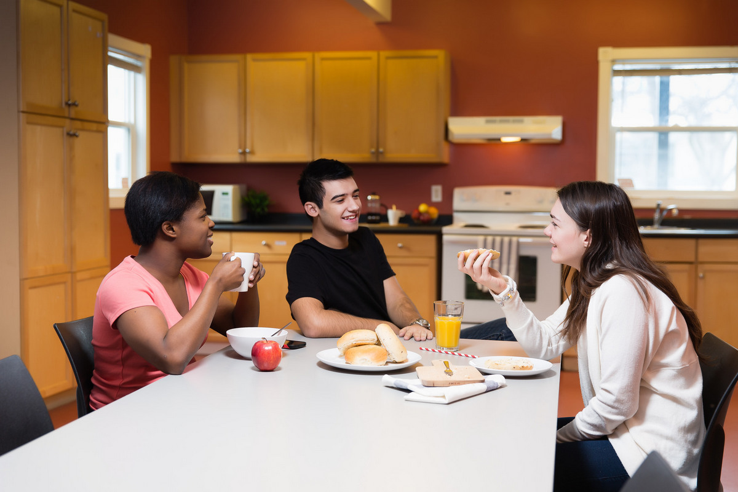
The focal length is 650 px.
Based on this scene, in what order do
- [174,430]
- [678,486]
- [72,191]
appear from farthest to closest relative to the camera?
[72,191] → [174,430] → [678,486]

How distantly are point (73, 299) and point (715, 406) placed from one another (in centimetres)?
303

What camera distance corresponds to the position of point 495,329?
2.11 metres

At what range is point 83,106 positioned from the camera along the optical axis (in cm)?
339

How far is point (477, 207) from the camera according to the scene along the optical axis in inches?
187

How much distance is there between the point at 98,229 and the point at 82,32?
1035mm

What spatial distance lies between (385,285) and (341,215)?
0.35 m

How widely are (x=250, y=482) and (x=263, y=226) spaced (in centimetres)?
362

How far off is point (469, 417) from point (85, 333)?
41.4 inches

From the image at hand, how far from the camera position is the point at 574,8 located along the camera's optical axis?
4.60 meters

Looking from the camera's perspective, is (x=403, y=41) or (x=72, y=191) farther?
(x=403, y=41)

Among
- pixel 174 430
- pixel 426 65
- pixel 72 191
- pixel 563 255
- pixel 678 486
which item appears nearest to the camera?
pixel 678 486

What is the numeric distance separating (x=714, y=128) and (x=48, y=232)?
170 inches

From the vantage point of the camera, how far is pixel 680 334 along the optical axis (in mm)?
1365

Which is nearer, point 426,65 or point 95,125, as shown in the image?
point 95,125

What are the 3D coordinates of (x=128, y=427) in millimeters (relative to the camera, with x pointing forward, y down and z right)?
(1082, 305, -403)

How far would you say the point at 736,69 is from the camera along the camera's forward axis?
450 centimetres

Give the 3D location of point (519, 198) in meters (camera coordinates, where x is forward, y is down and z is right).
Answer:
(4.68, -0.35, 1.10)

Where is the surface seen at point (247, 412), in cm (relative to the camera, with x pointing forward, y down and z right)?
(117, 30, -22)

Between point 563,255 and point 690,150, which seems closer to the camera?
point 563,255

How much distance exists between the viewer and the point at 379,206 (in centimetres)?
488

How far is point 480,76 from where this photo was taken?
4.75 m

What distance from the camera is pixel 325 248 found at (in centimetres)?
226
